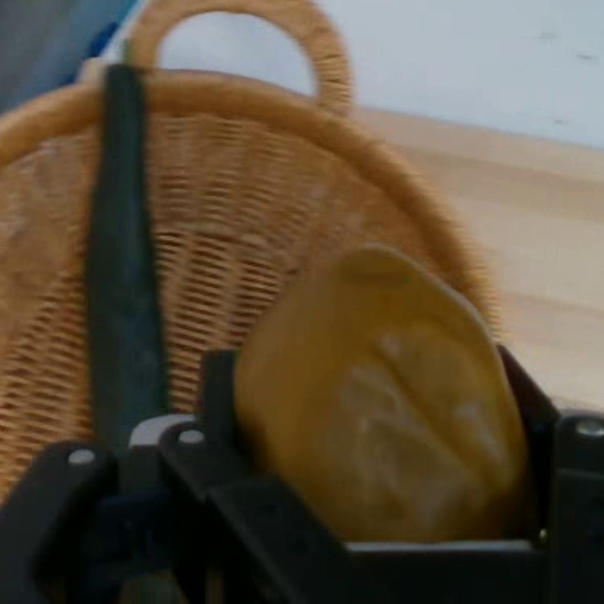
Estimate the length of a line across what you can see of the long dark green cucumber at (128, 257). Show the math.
Physical size ≈ 3.0 cm
Edge pixels: (85, 260), (155, 256)
Size in pixels = √((155 − 85)² + (260 − 256)²) = 70 px
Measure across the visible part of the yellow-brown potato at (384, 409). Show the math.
Physical size ≈ 4.1 cm
Edge pixels: (254, 453), (503, 370)
Size in pixels = √((503 − 254)² + (453 − 370)²) = 262 px
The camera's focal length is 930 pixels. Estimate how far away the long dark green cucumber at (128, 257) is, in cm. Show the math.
Depth = focal length × physical size / size in pixels = 930 × 3.0 / 70 = 39.9 cm
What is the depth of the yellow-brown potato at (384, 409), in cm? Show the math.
Depth = focal length × physical size / size in pixels = 930 × 4.1 / 262 = 14.6 cm
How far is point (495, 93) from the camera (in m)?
0.519
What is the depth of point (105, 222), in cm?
39.8
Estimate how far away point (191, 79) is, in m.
0.428
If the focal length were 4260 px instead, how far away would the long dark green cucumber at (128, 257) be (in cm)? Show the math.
Depth = focal length × physical size / size in pixels = 4260 × 3.0 / 70 = 182.6 cm
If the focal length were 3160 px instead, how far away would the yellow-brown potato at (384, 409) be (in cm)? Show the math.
Depth = focal length × physical size / size in pixels = 3160 × 4.1 / 262 = 49.5 cm
